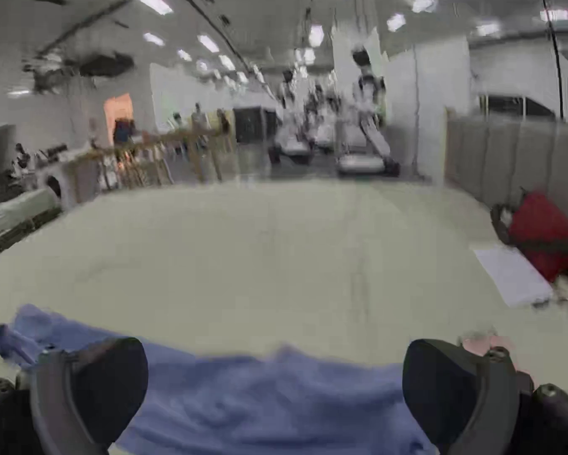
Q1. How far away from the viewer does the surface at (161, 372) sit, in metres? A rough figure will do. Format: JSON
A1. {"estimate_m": 0.24}

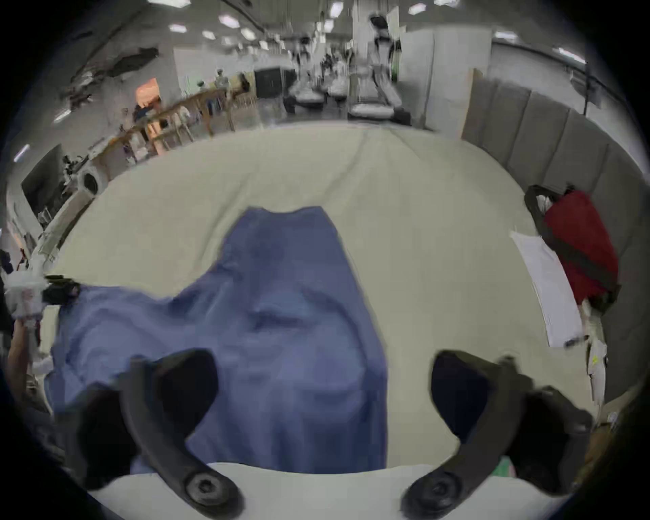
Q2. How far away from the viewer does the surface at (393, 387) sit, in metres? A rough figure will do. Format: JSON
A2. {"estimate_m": 0.13}

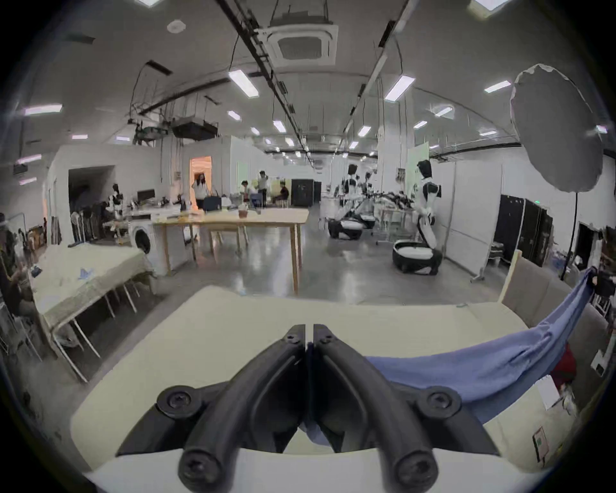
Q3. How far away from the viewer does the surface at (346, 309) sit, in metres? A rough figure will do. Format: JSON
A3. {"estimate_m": 0.86}

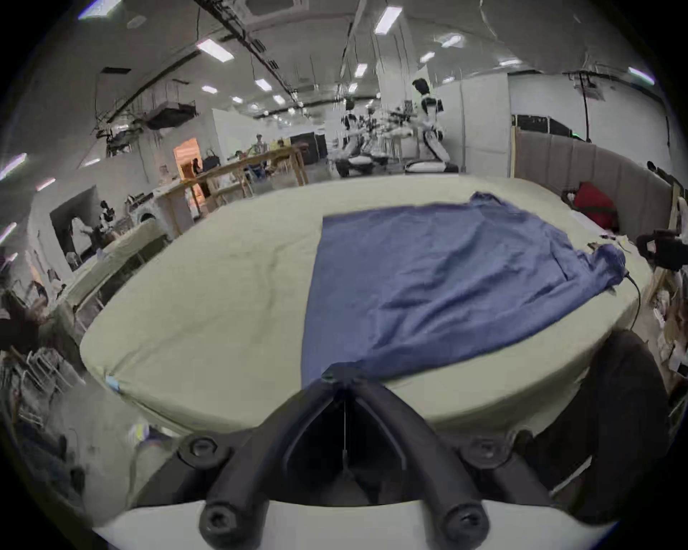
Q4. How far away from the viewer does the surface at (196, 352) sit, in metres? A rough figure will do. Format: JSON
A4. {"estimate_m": 0.22}

